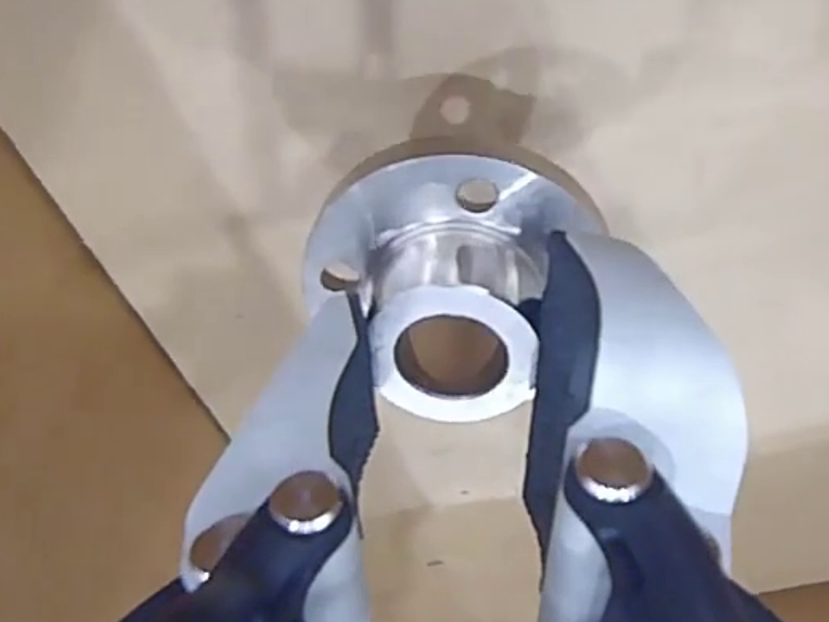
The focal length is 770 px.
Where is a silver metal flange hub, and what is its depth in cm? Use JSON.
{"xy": [434, 239], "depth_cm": 12.3}
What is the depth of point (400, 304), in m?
0.118
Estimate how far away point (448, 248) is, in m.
0.122
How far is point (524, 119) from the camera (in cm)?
16.6
